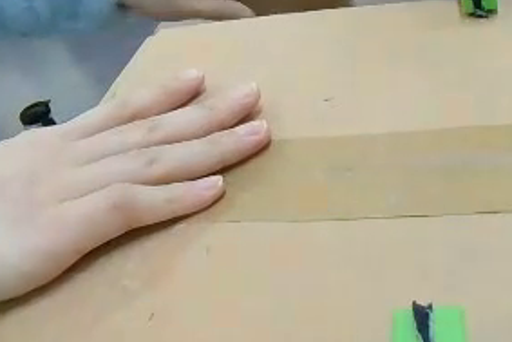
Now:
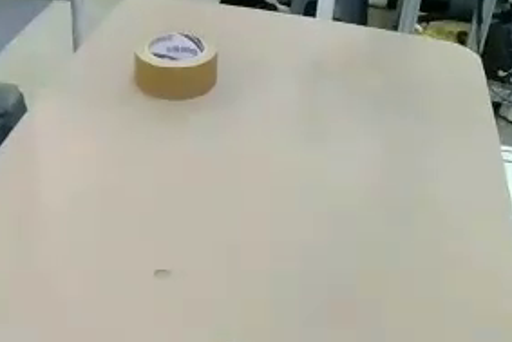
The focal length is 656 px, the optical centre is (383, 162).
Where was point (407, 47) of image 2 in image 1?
out of view
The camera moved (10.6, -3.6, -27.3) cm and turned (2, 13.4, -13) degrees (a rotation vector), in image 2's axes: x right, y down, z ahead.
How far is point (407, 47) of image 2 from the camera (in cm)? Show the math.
In image 1: out of view, so can't triangulate
Estimated depth ≈ 101.5 cm
